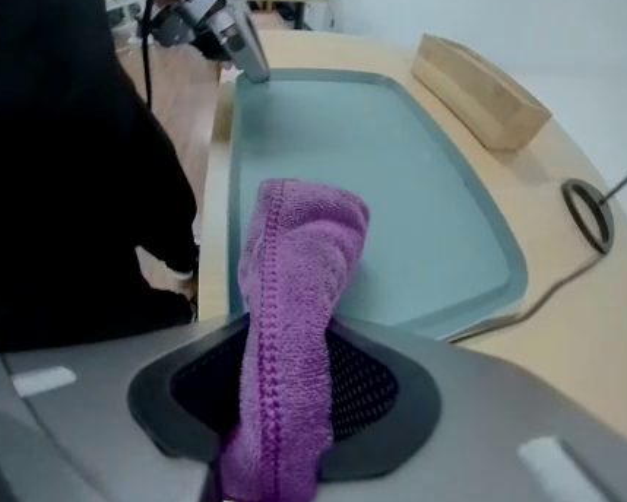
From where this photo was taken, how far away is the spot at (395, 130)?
22.8 centimeters
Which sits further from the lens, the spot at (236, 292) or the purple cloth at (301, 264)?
the spot at (236, 292)
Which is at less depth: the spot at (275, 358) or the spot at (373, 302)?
the spot at (275, 358)
